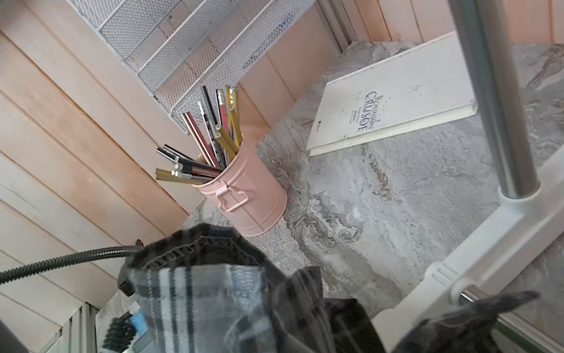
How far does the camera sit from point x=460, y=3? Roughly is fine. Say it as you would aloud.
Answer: twenty-one centimetres
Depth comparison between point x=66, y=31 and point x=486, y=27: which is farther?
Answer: point x=66, y=31
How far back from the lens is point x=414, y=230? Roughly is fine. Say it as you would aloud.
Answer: thirty-eight centimetres
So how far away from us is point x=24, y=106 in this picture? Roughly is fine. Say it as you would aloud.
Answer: fifty-four centimetres
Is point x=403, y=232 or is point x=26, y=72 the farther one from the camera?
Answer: point x=26, y=72
